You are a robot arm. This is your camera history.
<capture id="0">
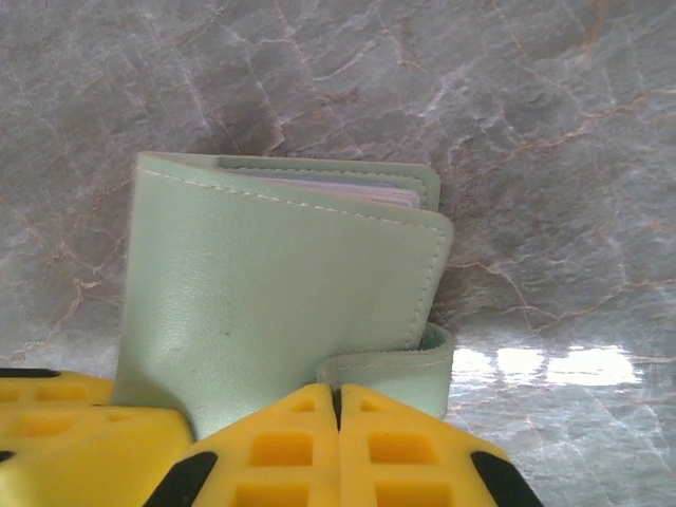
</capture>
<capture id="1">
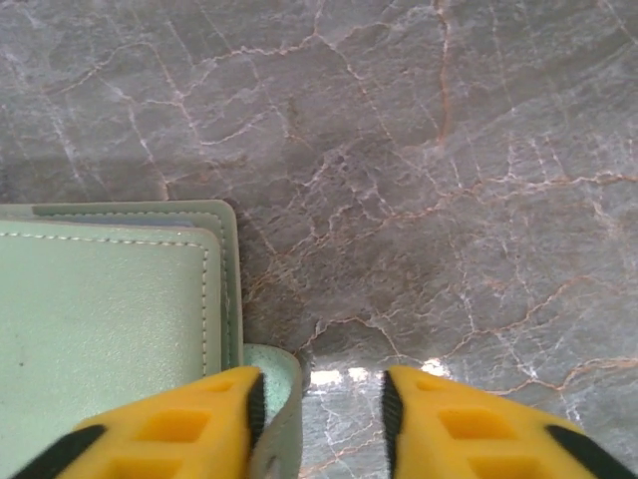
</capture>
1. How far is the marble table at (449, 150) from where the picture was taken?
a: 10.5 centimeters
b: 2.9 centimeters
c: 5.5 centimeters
a
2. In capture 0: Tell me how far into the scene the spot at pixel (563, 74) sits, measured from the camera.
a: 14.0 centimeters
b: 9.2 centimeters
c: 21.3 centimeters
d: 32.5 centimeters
b
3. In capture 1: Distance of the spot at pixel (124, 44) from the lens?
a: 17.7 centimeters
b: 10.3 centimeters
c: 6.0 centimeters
b
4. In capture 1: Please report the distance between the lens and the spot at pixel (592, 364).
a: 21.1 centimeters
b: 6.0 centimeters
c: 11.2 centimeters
c
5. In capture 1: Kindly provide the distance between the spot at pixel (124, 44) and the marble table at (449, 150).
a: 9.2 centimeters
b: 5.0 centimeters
a
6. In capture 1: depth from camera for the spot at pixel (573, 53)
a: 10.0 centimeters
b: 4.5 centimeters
a
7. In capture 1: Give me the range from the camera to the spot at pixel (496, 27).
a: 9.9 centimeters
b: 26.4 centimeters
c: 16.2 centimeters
a
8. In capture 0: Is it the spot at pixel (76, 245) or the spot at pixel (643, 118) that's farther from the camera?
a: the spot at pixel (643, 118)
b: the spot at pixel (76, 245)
b
